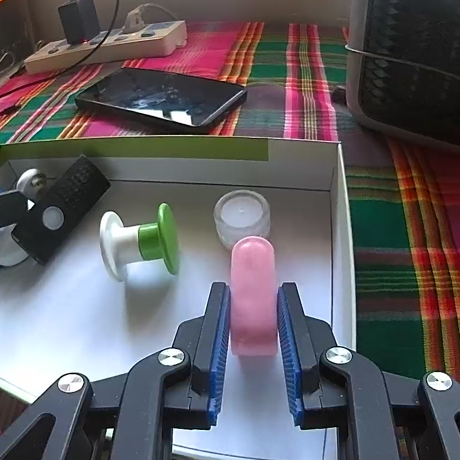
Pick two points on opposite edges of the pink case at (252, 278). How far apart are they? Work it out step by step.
True span ≈ 4.8 cm
Opposite edges: (252, 236), (254, 355)
Span in the image = √((254 − 252)² + (355 − 236)²) = 119 px
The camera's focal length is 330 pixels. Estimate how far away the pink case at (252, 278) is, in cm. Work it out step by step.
Distance = focal length × true span / span in the image = 330 × 4.8 / 119 = 13.3 cm
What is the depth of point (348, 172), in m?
0.201
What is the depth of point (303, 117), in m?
0.247
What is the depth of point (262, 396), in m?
0.115
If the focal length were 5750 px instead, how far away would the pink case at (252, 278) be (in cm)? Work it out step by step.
Distance = focal length × true span / span in the image = 5750 × 4.8 / 119 = 231.9 cm
